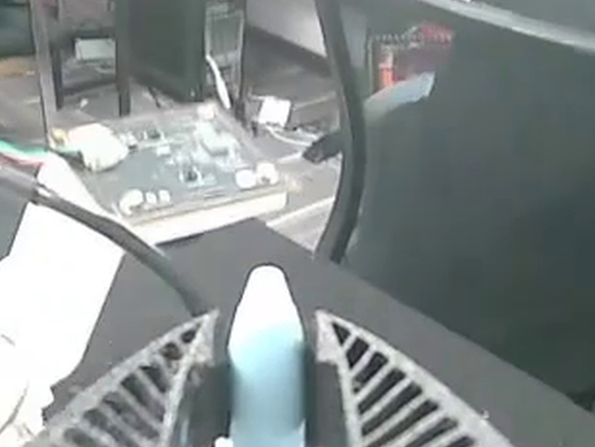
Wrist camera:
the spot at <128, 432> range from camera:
10cm
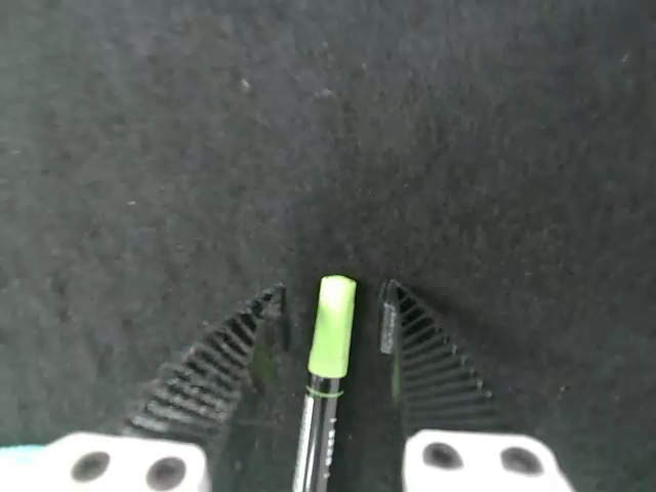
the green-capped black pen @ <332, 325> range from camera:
13cm
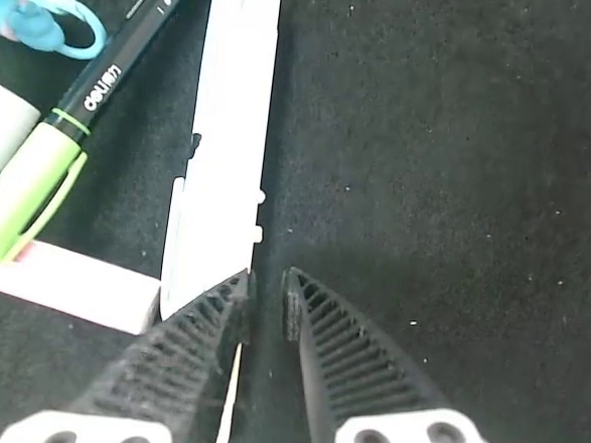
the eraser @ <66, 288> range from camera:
12cm
